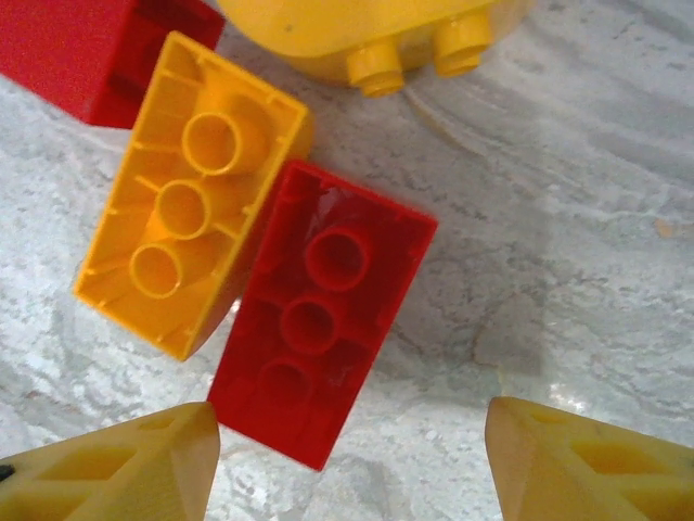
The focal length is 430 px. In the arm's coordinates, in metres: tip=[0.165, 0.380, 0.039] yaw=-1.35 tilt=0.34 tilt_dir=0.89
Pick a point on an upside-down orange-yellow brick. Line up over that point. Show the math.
Upside-down orange-yellow brick: pixel (190, 197)
Where the gripper would land: (356, 412)
Error right in the image: about -0.037 m
Error up in the image: about 0.049 m
Image right, in the arm's axes = (cos(yaw), sin(yaw)) = (cos(-1.35), sin(-1.35)) = (0.219, -0.976)
Image up, in the arm's axes = (-sin(yaw), cos(yaw)) = (0.976, 0.219)
Move = error right * image right + error up * image up = -0.037 * (0.219, -0.976) + 0.049 * (0.976, 0.219) = (0.040, 0.047) m
Goal = tip + move = (0.165, 0.380) + (0.040, 0.047) = (0.205, 0.427) m
Length of the move = sqrt(0.040^2 + 0.047^2) = 0.062 m
Lined up to begin with (within 0.02 m)? 0.062 >= 0.02, so no
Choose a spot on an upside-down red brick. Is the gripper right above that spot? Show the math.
Upside-down red brick: pixel (320, 308)
Where the gripper would land: (356, 412)
Error right in the image: about -0.009 m
Error up in the image: about 0.024 m
Image right, in the arm's axes = (cos(yaw), sin(yaw)) = (cos(-1.35), sin(-1.35)) = (0.219, -0.976)
Image up, in the arm's axes = (-sin(yaw), cos(yaw)) = (0.976, 0.219)
Move = error right * image right + error up * image up = -0.009 * (0.219, -0.976) + 0.024 * (0.976, 0.219) = (0.021, 0.014) m
Goal = tip + move = (0.165, 0.380) + (0.021, 0.014) = (0.186, 0.394) m
Length of the move = sqrt(0.021^2 + 0.014^2) = 0.025 m
Lined up (within 0.02 m)? 0.025 >= 0.02, so no
